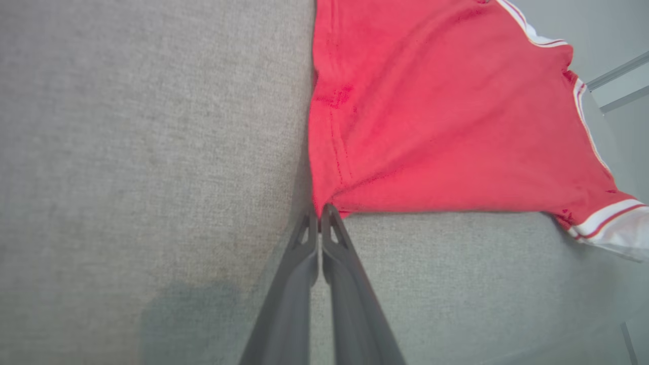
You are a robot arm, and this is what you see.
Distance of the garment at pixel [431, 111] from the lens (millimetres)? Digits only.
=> 186
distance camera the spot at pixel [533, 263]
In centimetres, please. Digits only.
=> 20.8
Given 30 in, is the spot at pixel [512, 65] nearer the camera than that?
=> Yes
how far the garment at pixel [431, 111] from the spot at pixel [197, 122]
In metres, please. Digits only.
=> 0.159
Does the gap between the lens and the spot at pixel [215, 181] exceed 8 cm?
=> Yes
